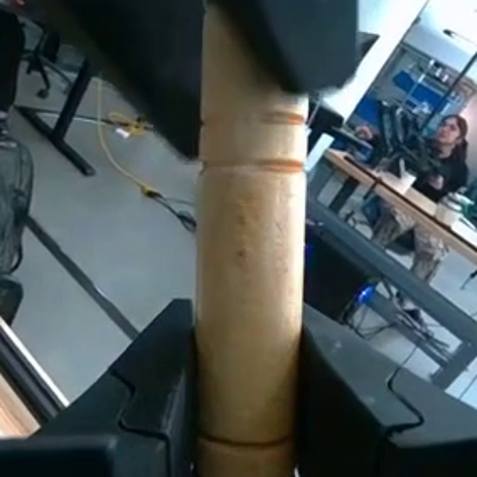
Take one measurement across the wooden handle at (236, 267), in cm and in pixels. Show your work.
Physical size ≈ 1.7 cm
Opposite edges: (198, 267), (302, 269)
Apparent size = sqrt((302 - 198)^2 + (269 - 267)^2) = 104 px
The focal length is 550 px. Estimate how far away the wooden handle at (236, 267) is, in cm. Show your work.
Distance from the camera = focal length * physical size / apparent size = 550 * 1.7 / 104 = 9.0 cm
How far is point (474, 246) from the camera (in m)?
2.58
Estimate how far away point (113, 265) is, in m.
2.56
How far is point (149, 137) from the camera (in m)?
4.50
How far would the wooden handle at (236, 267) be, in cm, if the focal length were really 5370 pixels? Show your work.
Distance from the camera = focal length * physical size / apparent size = 5370 * 1.7 / 104 = 87.8 cm
